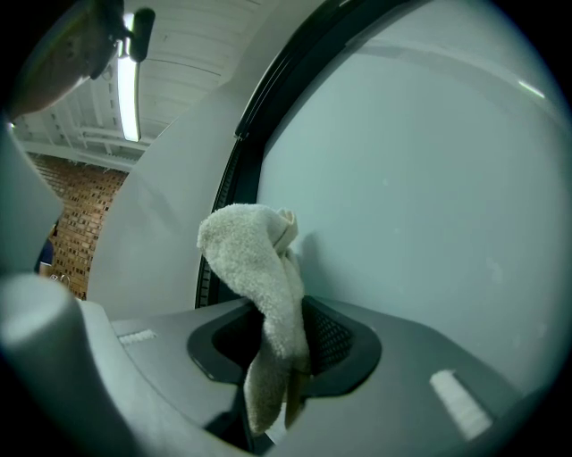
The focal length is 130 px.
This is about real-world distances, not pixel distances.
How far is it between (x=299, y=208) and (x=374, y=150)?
10.2 centimetres

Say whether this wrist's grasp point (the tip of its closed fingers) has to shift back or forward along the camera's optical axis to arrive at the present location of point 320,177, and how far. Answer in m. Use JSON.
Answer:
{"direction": "forward", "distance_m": 0.040}

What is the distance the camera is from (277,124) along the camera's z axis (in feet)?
1.234

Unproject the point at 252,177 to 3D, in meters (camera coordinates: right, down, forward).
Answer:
(-0.096, -0.139, 0.358)

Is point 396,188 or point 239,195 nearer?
point 396,188

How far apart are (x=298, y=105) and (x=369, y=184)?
0.328 metres

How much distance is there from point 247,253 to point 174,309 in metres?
0.311

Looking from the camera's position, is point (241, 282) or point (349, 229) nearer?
point (241, 282)

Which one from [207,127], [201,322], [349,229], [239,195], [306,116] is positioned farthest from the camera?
[207,127]

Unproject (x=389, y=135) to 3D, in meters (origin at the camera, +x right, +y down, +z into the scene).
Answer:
(0.083, -0.075, 0.081)

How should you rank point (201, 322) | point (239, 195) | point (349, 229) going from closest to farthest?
point (201, 322), point (349, 229), point (239, 195)

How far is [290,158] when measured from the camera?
0.226m

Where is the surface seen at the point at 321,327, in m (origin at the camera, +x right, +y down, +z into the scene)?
(0.022, 0.065, 0.075)

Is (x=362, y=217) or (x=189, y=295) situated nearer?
(x=362, y=217)

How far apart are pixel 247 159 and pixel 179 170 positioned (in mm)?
214

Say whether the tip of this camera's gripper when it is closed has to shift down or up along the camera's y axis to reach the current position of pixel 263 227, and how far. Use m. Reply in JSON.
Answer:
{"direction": "up", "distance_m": 0.053}

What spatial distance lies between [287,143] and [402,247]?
28.3 cm

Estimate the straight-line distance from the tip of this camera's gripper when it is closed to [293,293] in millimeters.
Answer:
13

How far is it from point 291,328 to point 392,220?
97 millimetres

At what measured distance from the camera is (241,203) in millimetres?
311

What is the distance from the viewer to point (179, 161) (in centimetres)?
33.6

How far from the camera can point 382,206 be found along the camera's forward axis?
0.266 ft

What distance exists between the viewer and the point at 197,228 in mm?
315

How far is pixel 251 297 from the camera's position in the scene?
7.9 cm

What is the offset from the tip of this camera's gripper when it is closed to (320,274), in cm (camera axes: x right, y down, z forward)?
(3.7, -1.1, 0.8)

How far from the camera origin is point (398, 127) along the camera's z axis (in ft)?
0.244

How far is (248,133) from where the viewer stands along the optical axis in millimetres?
376
